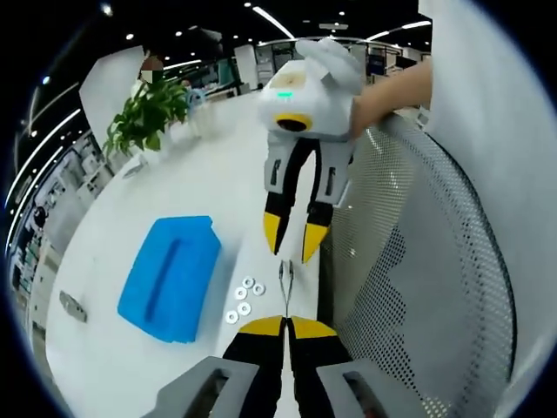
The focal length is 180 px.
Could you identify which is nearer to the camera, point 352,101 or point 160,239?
point 352,101

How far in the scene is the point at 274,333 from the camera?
0.270 ft

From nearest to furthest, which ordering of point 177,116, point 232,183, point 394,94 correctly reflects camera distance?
point 394,94 < point 232,183 < point 177,116

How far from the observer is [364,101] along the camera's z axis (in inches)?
5.96

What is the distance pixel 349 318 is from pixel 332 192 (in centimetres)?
14.8

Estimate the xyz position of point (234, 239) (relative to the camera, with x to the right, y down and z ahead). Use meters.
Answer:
(-0.081, 0.020, 0.269)

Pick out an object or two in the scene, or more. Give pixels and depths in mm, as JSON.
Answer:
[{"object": "tweezers", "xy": [285, 293], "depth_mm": 208}]

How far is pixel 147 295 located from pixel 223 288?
0.133 m

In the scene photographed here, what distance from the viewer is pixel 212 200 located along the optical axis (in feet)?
1.113

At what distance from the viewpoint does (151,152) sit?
52.2 cm

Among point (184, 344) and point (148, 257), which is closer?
point (184, 344)

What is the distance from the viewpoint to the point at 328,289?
0.232 meters

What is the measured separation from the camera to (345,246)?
0.246m

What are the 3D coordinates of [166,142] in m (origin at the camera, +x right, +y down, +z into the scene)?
(-0.466, -0.323, 0.535)

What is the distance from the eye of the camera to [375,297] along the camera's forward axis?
0.591 ft

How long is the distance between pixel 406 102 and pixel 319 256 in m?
0.236

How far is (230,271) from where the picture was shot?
236 mm

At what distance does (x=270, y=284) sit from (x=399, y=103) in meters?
0.276
